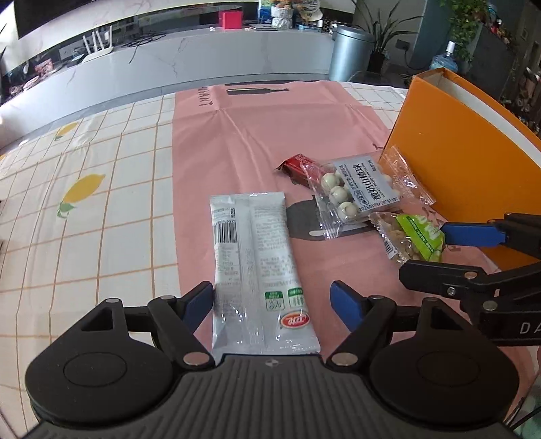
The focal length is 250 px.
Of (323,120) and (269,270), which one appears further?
(323,120)

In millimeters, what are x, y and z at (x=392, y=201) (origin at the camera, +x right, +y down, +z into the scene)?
(98, -19, 187)

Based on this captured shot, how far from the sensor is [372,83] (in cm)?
154.8

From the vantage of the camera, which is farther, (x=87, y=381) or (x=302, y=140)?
(x=302, y=140)

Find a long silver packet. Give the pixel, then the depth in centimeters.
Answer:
(257, 263), 16.9 centimeters

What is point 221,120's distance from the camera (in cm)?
28.9

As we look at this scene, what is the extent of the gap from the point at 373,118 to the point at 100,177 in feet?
1.218

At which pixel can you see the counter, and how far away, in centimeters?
[101,203], 20.5 centimeters

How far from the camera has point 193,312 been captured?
0.358 feet

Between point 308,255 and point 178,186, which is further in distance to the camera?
point 178,186

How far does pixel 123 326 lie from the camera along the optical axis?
0.220ft

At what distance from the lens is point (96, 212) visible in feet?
0.650

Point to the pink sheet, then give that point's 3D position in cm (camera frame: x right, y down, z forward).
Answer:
(237,135), at (-4.0, -10.3, 27.4)

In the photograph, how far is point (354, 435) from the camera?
0.035 m

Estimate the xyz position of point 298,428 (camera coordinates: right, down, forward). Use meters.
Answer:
(0.005, 0.041, 0.038)

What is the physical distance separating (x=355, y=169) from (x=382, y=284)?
0.099m

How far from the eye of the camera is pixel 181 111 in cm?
30.5

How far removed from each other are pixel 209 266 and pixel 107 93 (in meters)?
1.579

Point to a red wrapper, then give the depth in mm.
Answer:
[294, 165], 229 mm

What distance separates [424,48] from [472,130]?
8.437ft

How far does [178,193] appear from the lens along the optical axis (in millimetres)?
217
